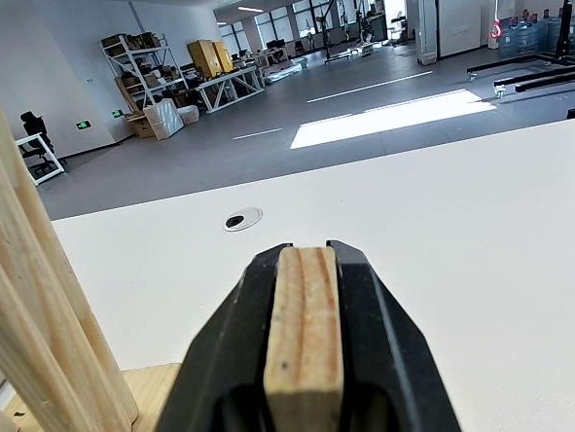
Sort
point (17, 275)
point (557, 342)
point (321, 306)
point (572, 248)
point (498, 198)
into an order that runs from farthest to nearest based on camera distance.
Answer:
1. point (498, 198)
2. point (572, 248)
3. point (557, 342)
4. point (17, 275)
5. point (321, 306)

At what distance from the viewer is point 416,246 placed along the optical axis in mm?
277

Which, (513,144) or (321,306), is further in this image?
(513,144)

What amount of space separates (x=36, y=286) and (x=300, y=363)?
0.440ft

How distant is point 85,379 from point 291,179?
395 mm

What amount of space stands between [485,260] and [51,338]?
29.3cm

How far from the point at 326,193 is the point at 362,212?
0.08 m

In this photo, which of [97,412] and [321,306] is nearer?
[321,306]

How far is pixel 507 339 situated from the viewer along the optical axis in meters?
0.18

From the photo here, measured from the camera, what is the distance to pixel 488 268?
0.23 m

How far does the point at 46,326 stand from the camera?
0.448 ft

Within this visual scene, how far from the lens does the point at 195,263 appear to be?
369mm

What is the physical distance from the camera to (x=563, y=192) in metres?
0.28

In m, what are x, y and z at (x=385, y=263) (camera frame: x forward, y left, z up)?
(0.270, -0.092, -0.044)

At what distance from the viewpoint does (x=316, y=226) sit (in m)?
0.36

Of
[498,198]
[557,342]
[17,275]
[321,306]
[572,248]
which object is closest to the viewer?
[321,306]

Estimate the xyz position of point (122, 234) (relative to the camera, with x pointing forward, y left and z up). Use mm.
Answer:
(508, 275, -33)

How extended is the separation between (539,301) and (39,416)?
11.87 inches

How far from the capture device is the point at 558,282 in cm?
20.1

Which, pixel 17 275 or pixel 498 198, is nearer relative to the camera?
pixel 17 275

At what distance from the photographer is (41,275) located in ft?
0.44

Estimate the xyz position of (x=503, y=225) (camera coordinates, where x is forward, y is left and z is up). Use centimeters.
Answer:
(26.7, -20.2, -0.9)
